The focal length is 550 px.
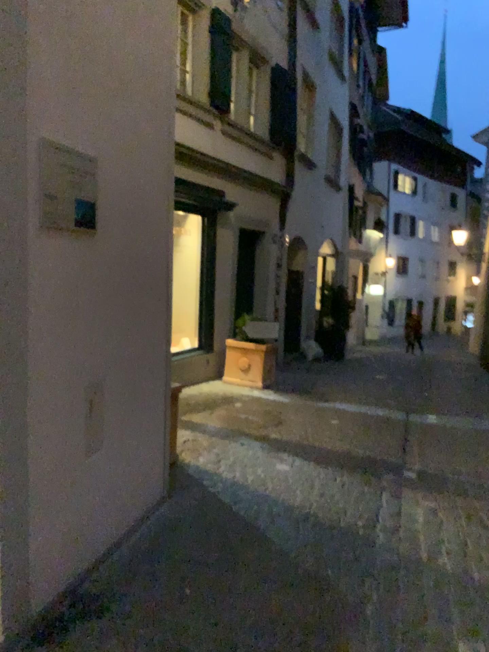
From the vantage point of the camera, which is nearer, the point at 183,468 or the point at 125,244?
the point at 125,244

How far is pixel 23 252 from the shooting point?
5.73 ft

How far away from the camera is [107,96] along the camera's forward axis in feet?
7.37

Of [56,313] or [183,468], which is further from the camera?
[183,468]

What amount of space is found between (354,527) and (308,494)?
452 millimetres

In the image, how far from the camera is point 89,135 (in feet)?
6.93

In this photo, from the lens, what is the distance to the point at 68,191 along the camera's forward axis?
1.98 metres

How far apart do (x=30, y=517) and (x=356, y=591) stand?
1.37m

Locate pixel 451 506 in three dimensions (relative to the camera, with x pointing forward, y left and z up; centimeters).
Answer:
(328, -124, -113)

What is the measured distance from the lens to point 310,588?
2307 millimetres

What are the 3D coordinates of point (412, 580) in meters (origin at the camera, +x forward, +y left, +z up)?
(2.43, -0.75, -1.17)

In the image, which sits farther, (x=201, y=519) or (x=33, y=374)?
(x=201, y=519)

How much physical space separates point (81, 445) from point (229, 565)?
0.87m

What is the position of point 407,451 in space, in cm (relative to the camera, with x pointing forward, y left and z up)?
(431, -129, -104)

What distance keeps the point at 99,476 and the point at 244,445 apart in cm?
193

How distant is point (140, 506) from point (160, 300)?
1.06 metres

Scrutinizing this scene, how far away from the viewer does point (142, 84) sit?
2535 millimetres

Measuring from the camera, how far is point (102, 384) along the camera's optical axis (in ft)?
7.67

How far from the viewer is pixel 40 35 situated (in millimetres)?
1771

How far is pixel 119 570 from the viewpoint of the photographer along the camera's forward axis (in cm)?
232

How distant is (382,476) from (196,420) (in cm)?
168

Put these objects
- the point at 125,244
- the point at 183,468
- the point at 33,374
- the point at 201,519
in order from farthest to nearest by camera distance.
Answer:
the point at 183,468 > the point at 201,519 > the point at 125,244 > the point at 33,374

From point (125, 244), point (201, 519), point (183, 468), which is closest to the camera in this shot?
point (125, 244)
